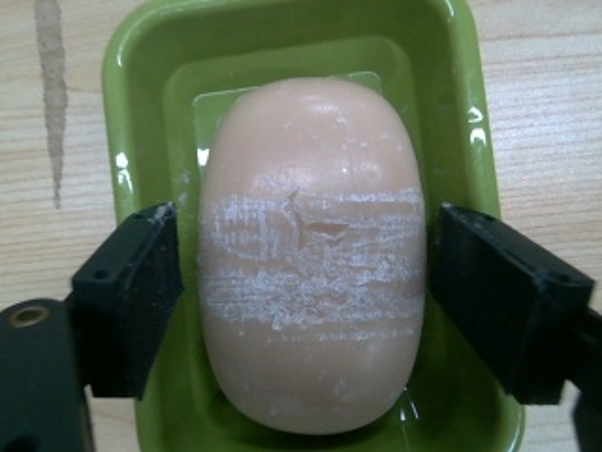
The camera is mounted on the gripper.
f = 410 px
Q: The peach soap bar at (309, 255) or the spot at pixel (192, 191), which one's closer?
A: peach soap bar at (309, 255)
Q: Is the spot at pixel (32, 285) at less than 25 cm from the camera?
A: Yes.
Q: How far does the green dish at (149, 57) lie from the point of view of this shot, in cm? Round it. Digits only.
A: 11
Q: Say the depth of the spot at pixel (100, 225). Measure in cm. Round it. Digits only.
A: 13
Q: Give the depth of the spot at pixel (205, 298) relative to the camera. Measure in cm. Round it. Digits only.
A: 8
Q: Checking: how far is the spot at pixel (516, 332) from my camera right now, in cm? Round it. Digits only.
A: 7
